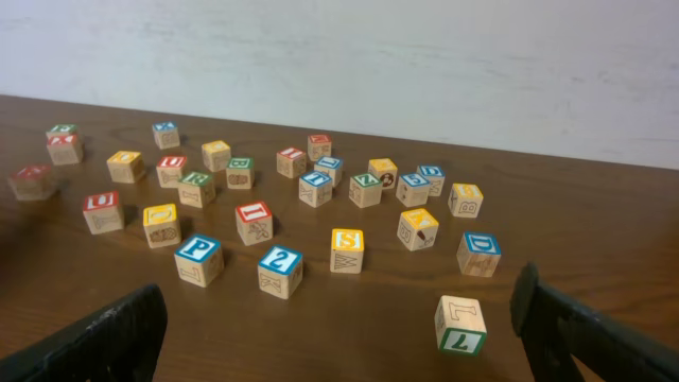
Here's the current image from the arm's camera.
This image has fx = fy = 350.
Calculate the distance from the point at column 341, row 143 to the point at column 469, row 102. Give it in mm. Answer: 223 mm
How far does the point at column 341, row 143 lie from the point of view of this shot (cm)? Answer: 57.6 cm
